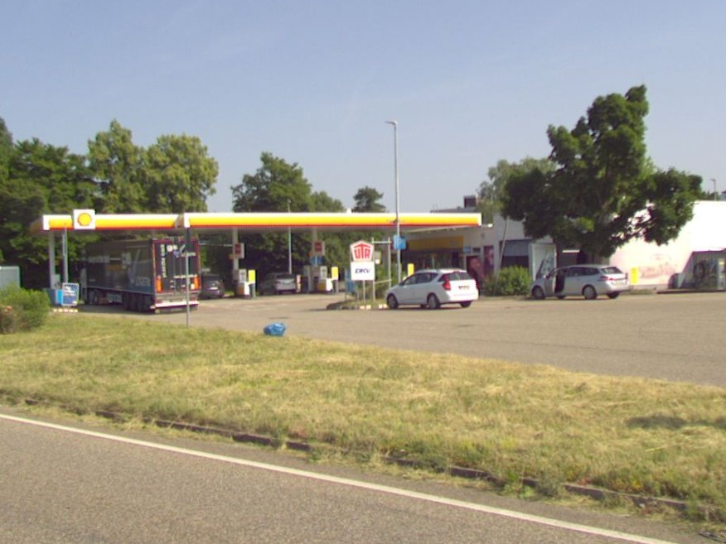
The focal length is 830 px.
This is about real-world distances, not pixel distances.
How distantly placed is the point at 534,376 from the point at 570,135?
30.9m

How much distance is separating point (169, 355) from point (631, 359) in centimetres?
759

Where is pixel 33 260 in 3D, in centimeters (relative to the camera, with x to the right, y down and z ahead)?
(-2809, -99, 6948)

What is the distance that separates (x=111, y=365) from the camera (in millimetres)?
12431

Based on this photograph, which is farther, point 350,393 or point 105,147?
point 105,147

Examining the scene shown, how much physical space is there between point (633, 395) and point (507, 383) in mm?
1322

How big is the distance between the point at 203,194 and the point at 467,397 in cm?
7245

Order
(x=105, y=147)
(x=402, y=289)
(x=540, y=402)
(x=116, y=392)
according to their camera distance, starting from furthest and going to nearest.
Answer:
(x=105, y=147)
(x=402, y=289)
(x=116, y=392)
(x=540, y=402)

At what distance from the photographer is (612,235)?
132 ft

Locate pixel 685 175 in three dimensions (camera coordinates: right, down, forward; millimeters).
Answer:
(14729, -4287, 38373)

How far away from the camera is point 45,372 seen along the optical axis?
11851 millimetres

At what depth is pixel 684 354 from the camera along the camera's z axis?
46.5ft

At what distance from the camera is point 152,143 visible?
253 feet

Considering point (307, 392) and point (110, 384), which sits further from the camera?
point (110, 384)

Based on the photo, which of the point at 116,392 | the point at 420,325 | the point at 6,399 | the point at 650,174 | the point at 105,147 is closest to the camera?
the point at 116,392

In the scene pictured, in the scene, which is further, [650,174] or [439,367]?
[650,174]

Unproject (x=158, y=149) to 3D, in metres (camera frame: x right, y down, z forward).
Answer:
(-19.38, -11.29, 77.70)

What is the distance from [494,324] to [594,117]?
815 inches

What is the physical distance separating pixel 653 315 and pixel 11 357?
17.1 metres

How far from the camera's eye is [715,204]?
155 feet

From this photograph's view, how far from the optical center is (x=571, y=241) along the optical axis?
3955 centimetres

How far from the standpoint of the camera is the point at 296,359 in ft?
39.6

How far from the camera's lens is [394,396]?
8903mm
